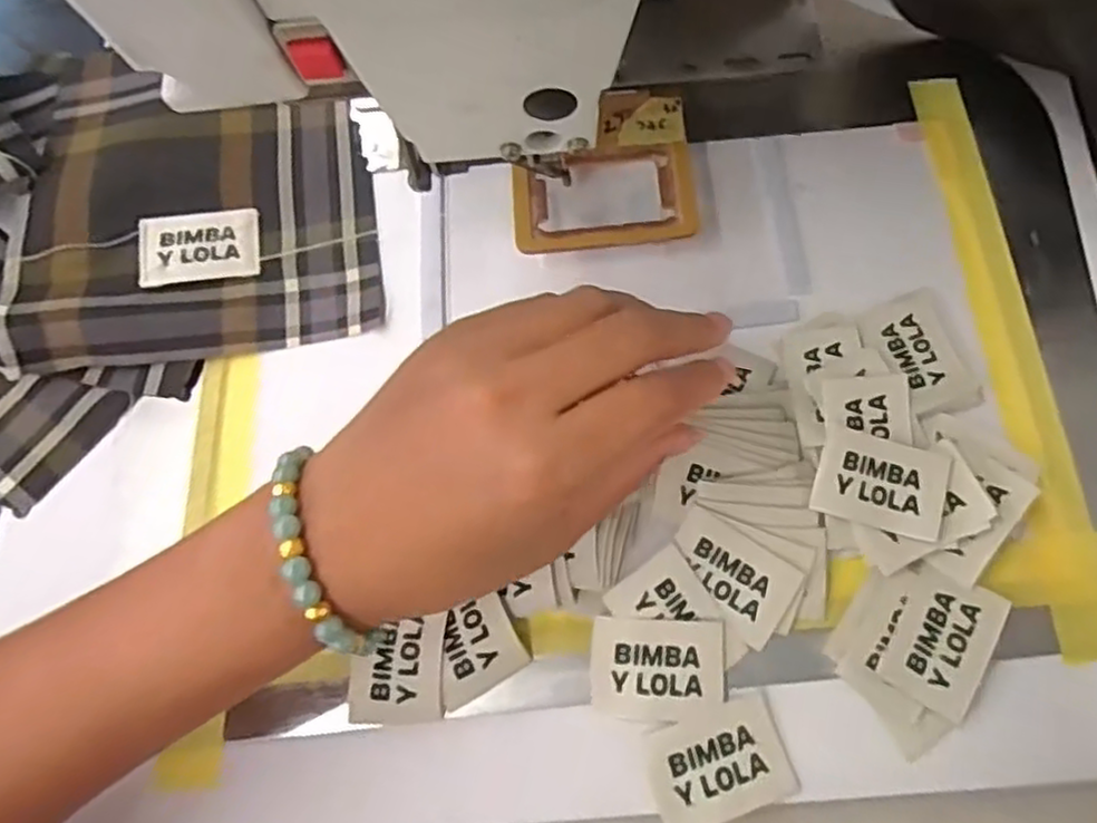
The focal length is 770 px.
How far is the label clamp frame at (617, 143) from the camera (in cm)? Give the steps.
Edges: (510, 174), (694, 173)
True span ≈ 8.4 cm
Apparent span = √((694 − 510)² + (174 − 173)²) = 184 px
Distance = focal length × true span / apparent span = 770 × 8.4 / 184 = 35.2 cm
